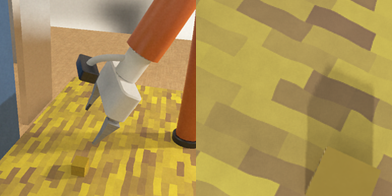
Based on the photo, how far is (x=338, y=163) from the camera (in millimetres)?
234

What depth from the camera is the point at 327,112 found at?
27.1cm

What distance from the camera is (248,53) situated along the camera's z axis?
0.284m

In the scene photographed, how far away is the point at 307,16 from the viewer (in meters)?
0.291

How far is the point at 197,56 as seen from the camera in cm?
28.4

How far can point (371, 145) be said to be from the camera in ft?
0.868
